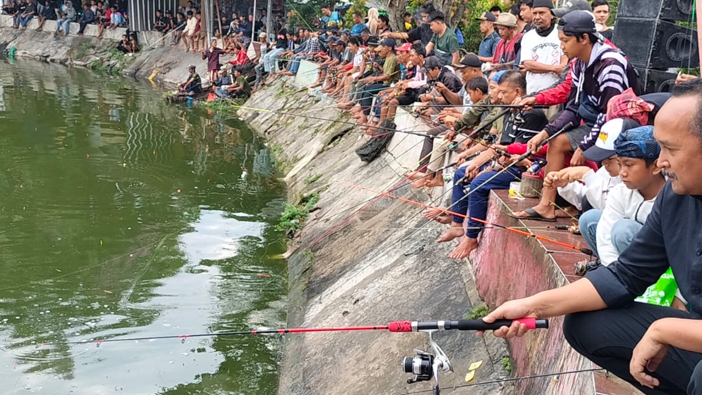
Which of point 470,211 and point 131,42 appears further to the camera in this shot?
point 131,42

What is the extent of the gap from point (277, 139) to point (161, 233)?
7.45 meters

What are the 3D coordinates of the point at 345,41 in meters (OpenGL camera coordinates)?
(-0.11, 3.29, -18.29)

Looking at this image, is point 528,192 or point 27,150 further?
point 27,150

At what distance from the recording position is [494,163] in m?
6.68

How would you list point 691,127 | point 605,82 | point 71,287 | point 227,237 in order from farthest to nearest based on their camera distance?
point 227,237
point 71,287
point 605,82
point 691,127

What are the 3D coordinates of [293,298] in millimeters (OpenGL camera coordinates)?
(-624, -1088, -9389)

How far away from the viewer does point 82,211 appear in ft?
43.0

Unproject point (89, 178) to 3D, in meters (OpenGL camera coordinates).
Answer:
(-4.61, 0.34, -15.46)

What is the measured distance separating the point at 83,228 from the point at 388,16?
882 centimetres

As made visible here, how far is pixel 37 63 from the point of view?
35925mm

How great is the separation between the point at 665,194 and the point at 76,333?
22.4 ft

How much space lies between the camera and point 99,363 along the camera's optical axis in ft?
25.8

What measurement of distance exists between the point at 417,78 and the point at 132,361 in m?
5.61

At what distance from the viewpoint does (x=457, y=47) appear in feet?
39.1

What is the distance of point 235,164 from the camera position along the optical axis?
1706cm

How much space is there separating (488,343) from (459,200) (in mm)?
1844

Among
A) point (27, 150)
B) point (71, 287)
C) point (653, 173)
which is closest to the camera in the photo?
point (653, 173)

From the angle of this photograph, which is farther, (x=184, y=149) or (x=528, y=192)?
(x=184, y=149)

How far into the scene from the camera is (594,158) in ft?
14.4

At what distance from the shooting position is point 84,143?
18.9 m

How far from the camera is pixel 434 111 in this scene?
10334 millimetres

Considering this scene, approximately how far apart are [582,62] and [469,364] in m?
2.16
